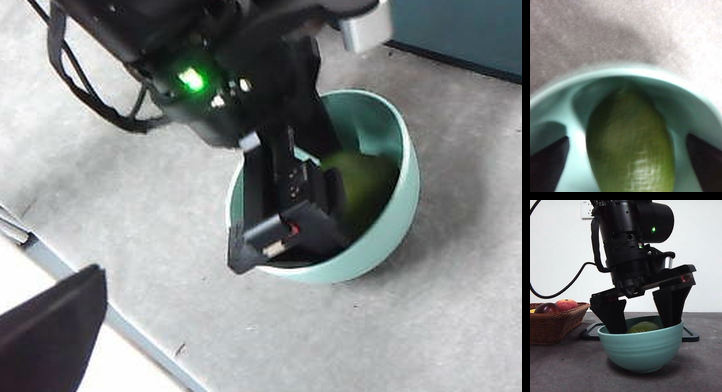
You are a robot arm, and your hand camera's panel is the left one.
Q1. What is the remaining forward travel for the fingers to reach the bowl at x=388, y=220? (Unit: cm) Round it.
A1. about 16 centimeters

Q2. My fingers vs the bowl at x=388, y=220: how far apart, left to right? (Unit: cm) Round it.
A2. right: 3 centimeters

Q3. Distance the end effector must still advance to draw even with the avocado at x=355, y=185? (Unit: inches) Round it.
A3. about 8 inches

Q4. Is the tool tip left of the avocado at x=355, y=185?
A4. yes

